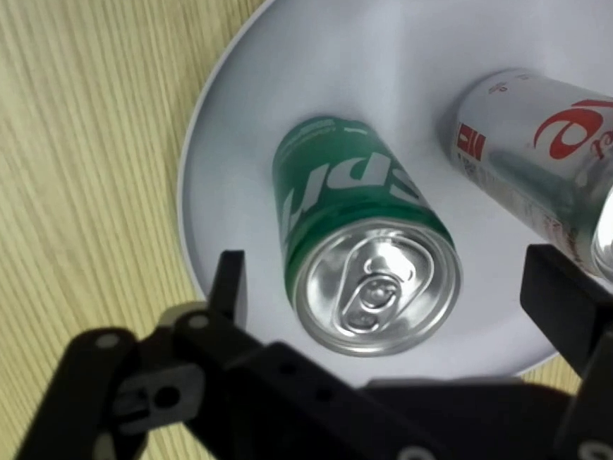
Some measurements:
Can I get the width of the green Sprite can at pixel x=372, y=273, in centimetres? 5.3 cm
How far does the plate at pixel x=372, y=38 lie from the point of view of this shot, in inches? 9.0 in
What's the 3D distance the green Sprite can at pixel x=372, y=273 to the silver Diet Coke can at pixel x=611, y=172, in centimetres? 7.8 cm
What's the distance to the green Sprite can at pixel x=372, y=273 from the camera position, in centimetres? 15.9 cm
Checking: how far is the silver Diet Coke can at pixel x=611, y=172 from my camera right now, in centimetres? 15.5 cm
